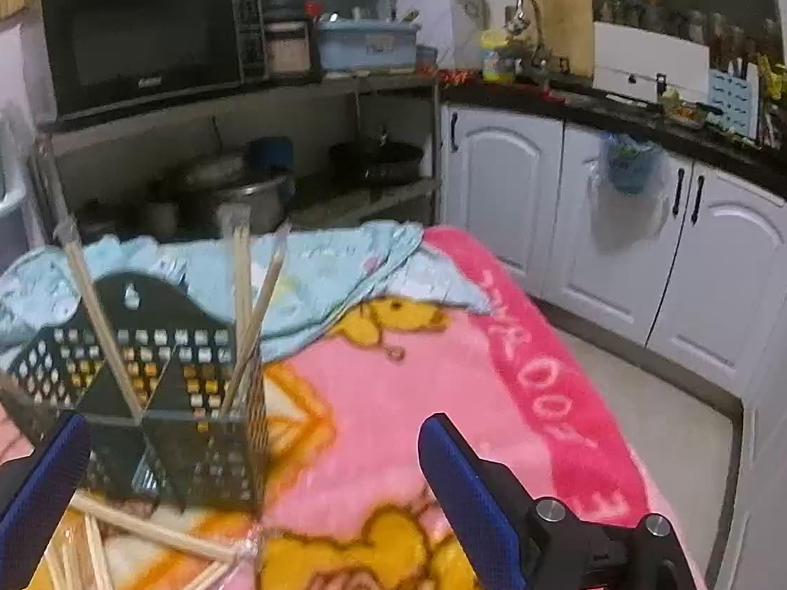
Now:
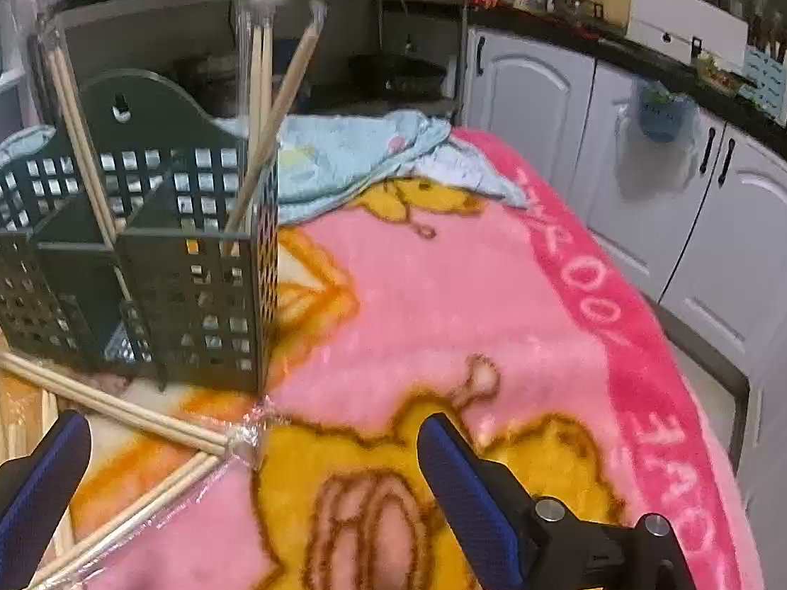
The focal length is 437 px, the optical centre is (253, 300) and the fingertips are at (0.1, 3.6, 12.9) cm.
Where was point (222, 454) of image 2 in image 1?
[232, 562]
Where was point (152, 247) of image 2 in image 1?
[171, 426]
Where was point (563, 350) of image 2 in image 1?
[511, 454]
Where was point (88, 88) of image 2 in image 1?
[102, 277]
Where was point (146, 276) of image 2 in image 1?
[166, 441]
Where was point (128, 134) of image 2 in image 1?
[139, 318]
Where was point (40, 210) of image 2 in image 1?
[74, 380]
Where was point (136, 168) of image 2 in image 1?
[147, 342]
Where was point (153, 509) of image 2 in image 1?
out of view
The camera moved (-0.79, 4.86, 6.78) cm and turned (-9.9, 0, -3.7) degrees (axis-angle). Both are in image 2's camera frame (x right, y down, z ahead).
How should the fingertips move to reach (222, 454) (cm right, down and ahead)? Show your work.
Same point in image 1: (232, 562)
Lens distortion: too large to triangulate
Depth by eye ~ 20.5 cm
Right of the camera ~ -1.6 cm
Down from the camera ~ 7.6 cm
Offset = (right, down, depth) - fingertips = (-1.6, 7.6, 20.5) - (0.1, 3.6, 12.9) = (-1.7, 4.0, 7.6) cm
Would closing now pinch that exact spot? no
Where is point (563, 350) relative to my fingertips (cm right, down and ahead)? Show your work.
Same point in image 1: (511, 454)
Lens distortion: too large to triangulate
Depth by eye ~ 22.6 cm
Right of the camera ~ 19.8 cm
Down from the camera ~ 3.2 cm
Offset = (right, down, depth) - fingertips = (19.8, 3.2, 22.6) - (0.1, 3.6, 12.9) = (19.7, -0.4, 9.7) cm
Would closing now pinch that exact spot? no
